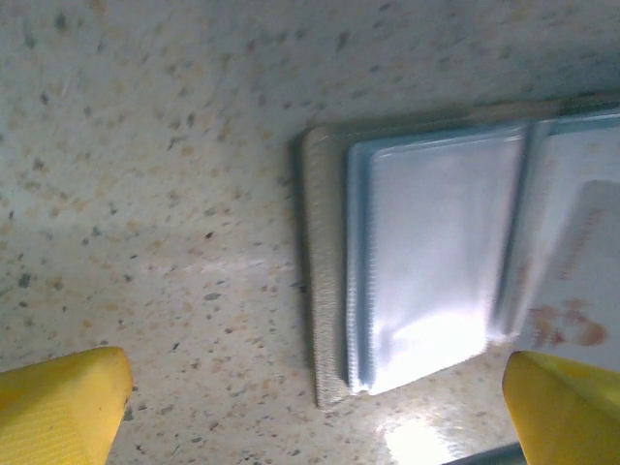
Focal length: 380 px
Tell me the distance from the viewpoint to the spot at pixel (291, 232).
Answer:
117 mm or so.
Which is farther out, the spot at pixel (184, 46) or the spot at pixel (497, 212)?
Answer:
The spot at pixel (497, 212), I'd say.
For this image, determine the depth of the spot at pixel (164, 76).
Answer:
About 90 mm.
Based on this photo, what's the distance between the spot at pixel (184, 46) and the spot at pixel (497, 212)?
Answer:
My estimate is 112 mm.
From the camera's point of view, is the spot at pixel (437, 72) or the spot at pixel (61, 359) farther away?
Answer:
The spot at pixel (437, 72) is further away.
